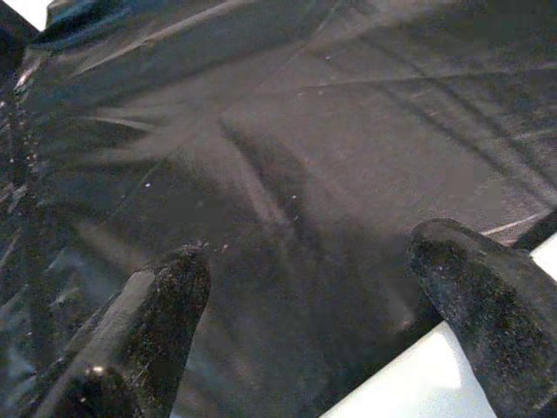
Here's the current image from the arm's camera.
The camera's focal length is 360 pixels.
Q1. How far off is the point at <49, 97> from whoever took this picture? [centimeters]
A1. 34.7 cm or so.

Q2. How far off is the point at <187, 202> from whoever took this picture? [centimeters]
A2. 20.3 cm or so.

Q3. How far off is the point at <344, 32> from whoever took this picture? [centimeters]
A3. 20.2 cm or so.

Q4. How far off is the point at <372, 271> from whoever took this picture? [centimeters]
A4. 13.9 cm or so.

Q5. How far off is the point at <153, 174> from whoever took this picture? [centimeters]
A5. 22.7 cm or so.

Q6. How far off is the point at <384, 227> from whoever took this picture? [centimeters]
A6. 14.4 cm or so.

